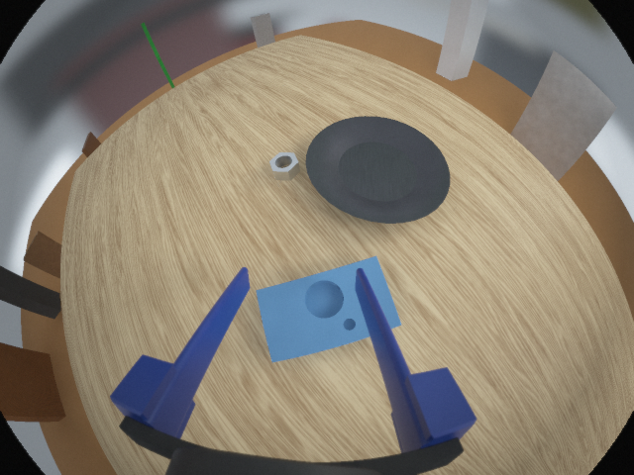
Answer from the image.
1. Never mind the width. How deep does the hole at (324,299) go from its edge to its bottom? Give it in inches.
0.3
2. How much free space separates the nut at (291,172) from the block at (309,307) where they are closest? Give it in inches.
5.0
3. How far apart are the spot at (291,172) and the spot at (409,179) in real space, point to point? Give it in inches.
5.6
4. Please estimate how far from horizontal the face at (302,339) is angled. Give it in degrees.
0
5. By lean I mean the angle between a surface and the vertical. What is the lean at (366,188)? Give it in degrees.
90
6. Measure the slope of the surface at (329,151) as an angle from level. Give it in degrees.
28
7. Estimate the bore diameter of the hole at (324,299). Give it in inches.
1.3
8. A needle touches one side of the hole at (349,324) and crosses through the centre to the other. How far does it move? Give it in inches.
0.4
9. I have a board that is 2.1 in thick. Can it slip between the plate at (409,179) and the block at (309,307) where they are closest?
no
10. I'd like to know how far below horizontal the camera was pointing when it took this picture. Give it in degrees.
65
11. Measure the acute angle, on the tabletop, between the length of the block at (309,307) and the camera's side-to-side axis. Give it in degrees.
15
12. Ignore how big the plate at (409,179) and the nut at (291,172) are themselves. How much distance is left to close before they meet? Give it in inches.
0.4
